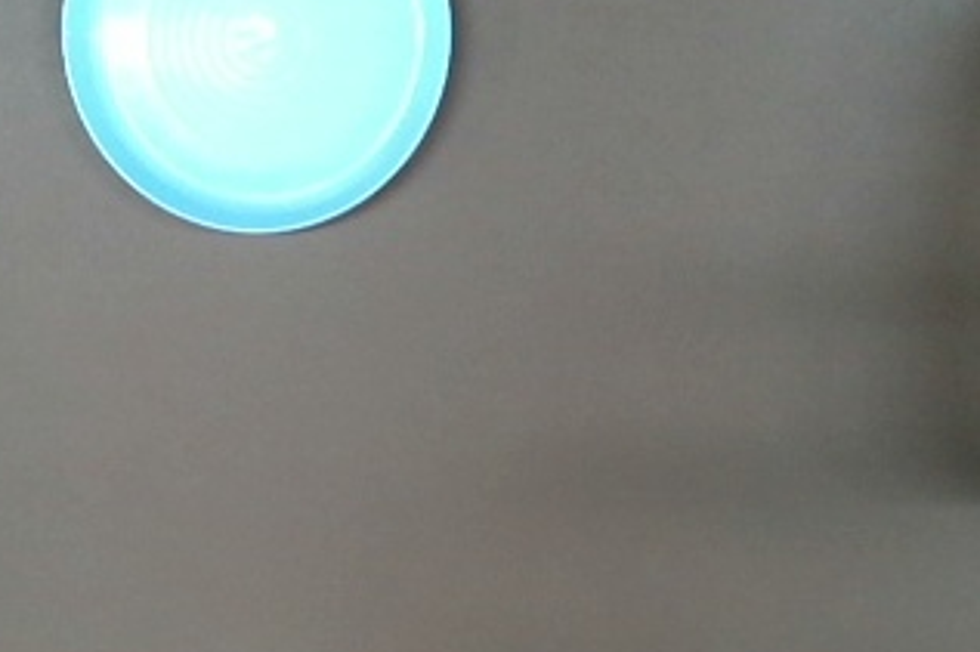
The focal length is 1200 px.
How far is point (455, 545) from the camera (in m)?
0.622
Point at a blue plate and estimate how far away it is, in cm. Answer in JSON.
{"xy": [258, 13], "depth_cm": 57.2}
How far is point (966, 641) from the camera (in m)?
0.613
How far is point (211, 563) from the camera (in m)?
0.634
